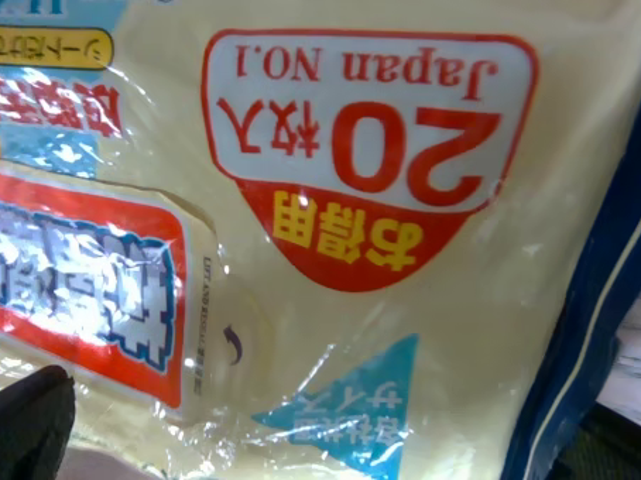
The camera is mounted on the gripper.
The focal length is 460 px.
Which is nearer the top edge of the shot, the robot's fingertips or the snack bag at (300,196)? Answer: The snack bag at (300,196) is nearer the top of the shot than the robot's fingertips.
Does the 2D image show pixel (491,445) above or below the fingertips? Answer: In the 2D image, pixel (491,445) is below the fingertips.
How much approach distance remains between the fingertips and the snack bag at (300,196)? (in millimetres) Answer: Around 14 millimetres forward.
